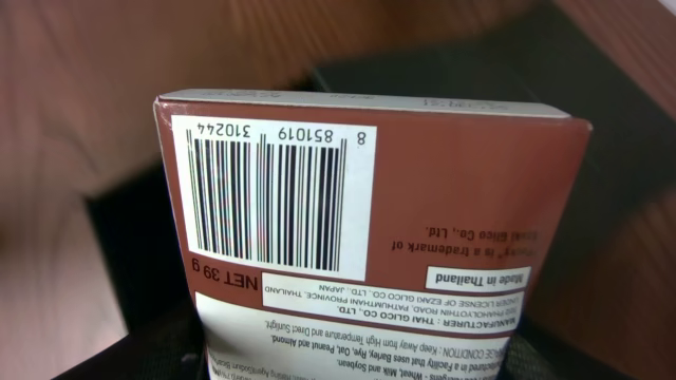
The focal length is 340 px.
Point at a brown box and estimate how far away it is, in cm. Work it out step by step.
Pixel: (370, 205)
Edges: (179, 234), (552, 234)
Apparent span = 552 − 179 = 373 px
Physical span ≈ 7.2 cm
Depth = focal length × physical span ÷ apparent span = 340 × 7.2 ÷ 373 = 6.6 cm
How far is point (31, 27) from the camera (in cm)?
39.9
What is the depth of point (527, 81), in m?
0.300
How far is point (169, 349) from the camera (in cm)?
6.8
